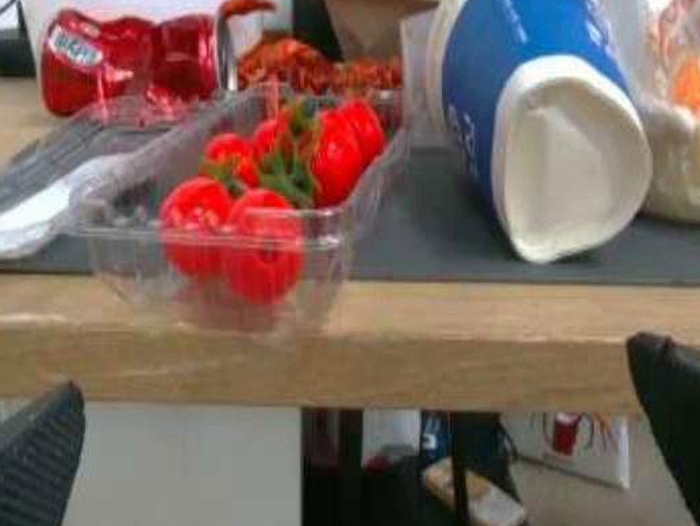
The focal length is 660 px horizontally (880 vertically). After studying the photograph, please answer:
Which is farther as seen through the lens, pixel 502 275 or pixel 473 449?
pixel 473 449

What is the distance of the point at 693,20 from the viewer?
1.003ft

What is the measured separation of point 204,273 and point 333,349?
0.04 metres

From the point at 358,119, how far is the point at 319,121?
5.5cm

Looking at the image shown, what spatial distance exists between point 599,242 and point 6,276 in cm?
21.7

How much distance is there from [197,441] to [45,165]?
0.67 m

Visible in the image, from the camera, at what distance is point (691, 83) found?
29.1 centimetres

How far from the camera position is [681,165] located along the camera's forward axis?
0.28m

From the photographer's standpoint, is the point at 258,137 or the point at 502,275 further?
the point at 258,137

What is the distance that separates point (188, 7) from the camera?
1.551 ft

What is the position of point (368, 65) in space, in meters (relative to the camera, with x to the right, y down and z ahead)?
(0.013, -0.101, 0.467)

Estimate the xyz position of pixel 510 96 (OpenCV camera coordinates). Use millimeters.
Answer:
(57, -43, 242)

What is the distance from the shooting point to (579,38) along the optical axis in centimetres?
25.7

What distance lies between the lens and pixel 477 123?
270 mm

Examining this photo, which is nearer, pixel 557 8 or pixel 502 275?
pixel 502 275

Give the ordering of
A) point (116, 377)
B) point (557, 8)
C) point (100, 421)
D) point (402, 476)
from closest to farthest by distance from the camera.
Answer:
1. point (116, 377)
2. point (557, 8)
3. point (100, 421)
4. point (402, 476)

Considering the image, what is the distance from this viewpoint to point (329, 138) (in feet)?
0.92

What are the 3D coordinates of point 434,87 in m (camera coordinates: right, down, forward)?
(0.041, -0.063, 0.329)

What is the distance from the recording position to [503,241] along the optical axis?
0.890 feet

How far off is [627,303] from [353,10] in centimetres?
32.3

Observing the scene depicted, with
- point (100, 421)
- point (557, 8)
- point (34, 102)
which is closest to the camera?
point (557, 8)

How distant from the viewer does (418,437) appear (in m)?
1.24

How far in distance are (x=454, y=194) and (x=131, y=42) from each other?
0.804 ft
